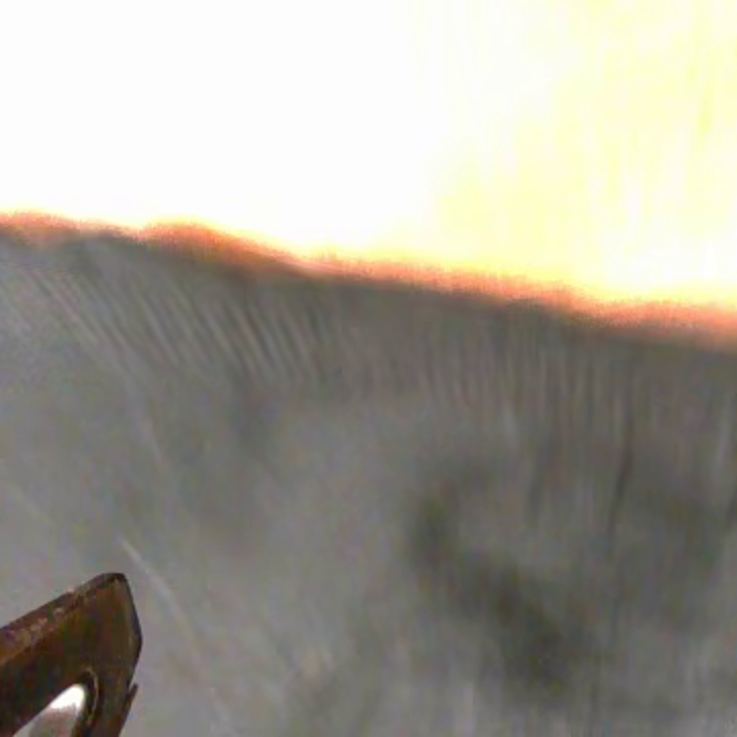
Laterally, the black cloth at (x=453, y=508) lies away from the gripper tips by 0.3 centimeters left.
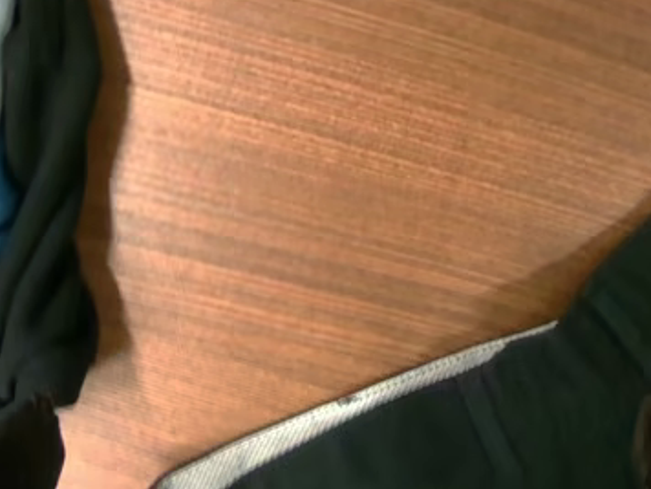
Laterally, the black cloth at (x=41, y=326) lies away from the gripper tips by 11.8 centimeters left.
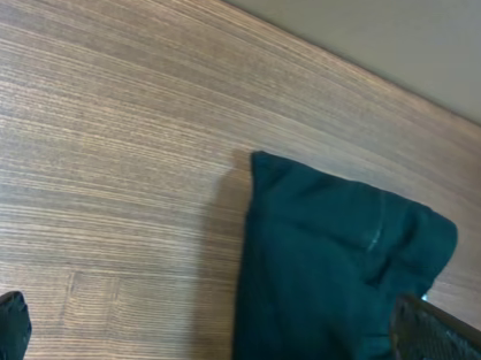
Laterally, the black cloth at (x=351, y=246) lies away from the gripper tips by 14.1 centimeters right.
